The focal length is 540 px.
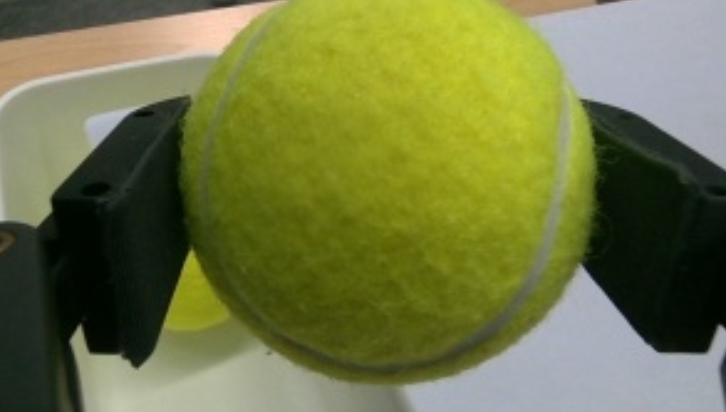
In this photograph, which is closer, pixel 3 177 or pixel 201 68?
pixel 3 177

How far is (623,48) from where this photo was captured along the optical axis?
43.7cm

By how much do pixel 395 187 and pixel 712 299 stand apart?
0.166ft

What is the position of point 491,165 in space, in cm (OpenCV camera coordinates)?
(1.8, -0.6, 7.7)

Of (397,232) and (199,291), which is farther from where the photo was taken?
(199,291)

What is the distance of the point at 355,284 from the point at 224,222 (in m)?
0.023

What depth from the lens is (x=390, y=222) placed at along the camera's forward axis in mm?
77

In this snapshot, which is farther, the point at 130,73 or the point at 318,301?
the point at 130,73

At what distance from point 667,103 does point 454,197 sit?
0.393m

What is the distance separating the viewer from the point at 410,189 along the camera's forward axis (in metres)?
0.076

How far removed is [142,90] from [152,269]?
0.529ft

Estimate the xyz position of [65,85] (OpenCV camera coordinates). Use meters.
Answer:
(-0.118, -0.048, 0.206)

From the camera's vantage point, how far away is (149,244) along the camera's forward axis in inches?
3.29

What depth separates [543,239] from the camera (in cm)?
8.1

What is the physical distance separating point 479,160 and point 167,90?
7.30 inches

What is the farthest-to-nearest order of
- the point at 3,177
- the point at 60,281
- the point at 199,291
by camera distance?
the point at 199,291 → the point at 3,177 → the point at 60,281

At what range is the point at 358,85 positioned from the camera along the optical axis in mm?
76

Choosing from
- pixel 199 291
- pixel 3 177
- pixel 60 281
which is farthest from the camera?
pixel 199 291

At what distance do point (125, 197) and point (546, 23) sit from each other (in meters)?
0.439

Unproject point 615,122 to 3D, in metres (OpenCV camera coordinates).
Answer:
(0.045, -0.015, 0.096)

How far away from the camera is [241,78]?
82 millimetres

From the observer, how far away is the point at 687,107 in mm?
399

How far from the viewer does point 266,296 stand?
8.5 centimetres
